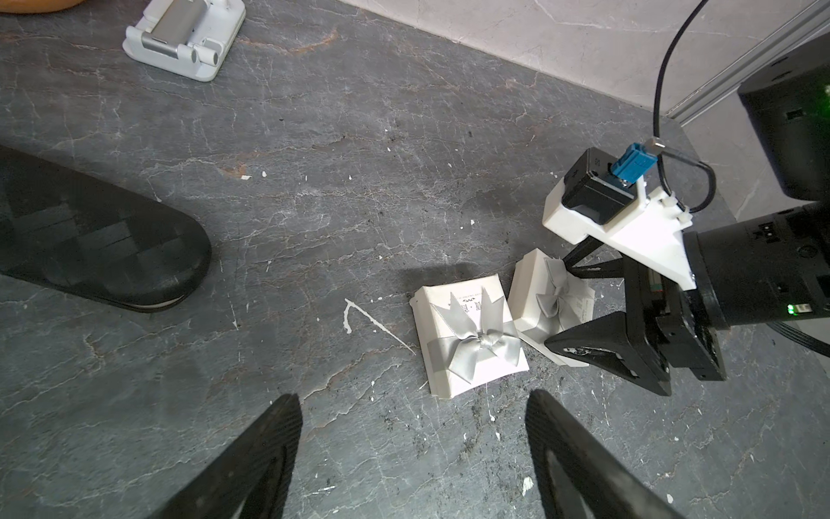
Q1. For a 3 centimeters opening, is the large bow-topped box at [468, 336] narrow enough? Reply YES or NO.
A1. NO

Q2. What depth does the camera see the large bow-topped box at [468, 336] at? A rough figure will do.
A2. Somewhere near 21 centimeters.

